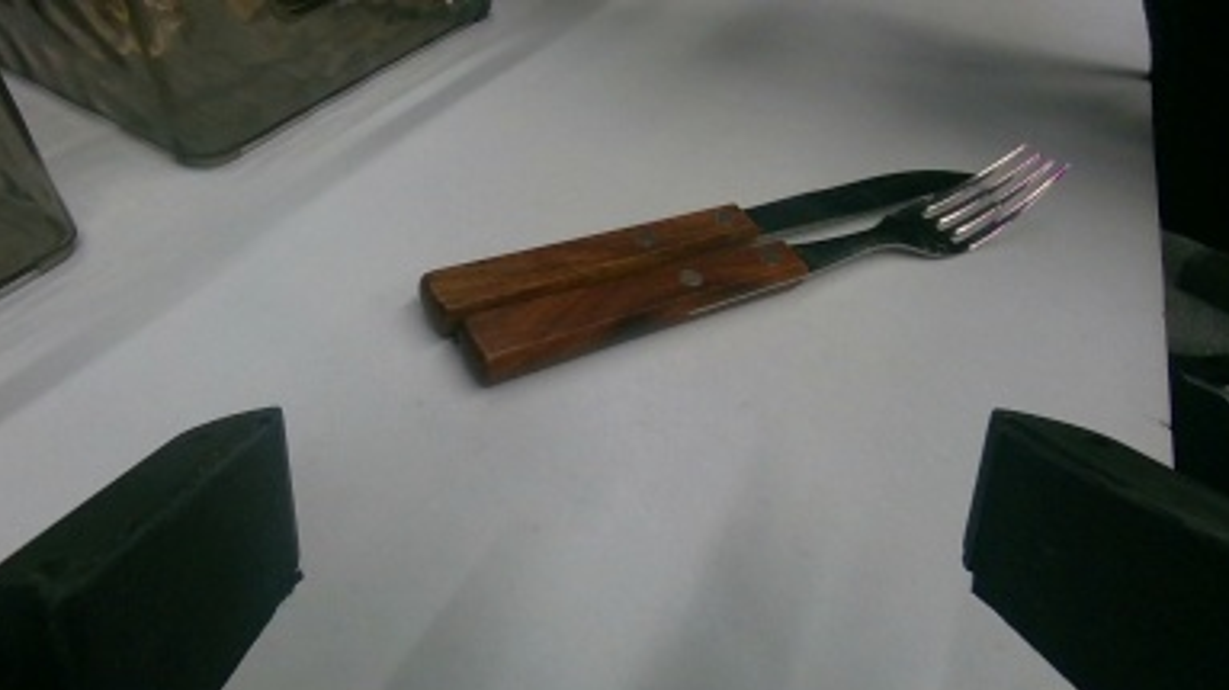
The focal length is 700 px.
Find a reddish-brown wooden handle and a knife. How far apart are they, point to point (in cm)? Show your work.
Reddish-brown wooden handle: pixel (524, 335), depth ≈ 16.1 cm
Knife: pixel (473, 287), depth ≈ 16.7 cm
Offset in the image plane ≈ 1.7 cm
Depth offset = 16.7 - 16.1 = 0.6 cm
Straight-line distance = sqrt(offset in the image plane^2 + depth offset^2) = sqrt(1.7^2 + 0.6^2) = 1.8 cm
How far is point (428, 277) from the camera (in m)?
0.166
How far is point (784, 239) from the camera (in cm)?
21.0
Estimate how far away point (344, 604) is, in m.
0.127
